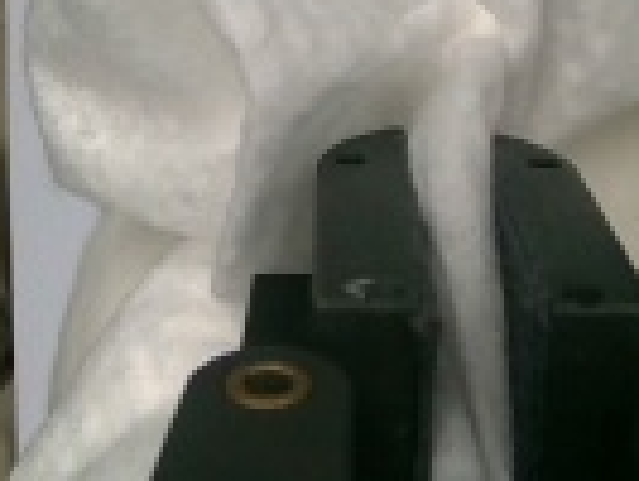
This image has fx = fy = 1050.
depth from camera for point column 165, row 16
4.3 in
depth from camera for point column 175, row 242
4.8 in
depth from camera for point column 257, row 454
2.6 in
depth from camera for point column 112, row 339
4.3 in
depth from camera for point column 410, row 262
3.2 in
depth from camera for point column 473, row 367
3.4 in
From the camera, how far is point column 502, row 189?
3.8 in
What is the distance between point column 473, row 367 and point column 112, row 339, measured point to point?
1.6 in
